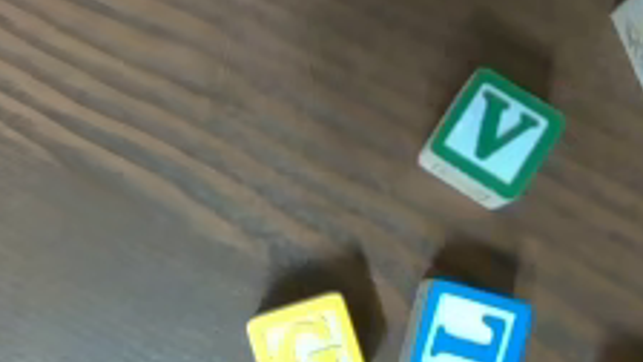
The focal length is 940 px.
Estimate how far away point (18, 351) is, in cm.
31.4
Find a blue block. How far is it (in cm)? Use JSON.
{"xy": [466, 334], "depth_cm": 27.1}
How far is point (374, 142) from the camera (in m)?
0.307
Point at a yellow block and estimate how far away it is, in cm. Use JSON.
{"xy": [302, 334], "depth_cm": 27.6}
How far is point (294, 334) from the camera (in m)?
0.276
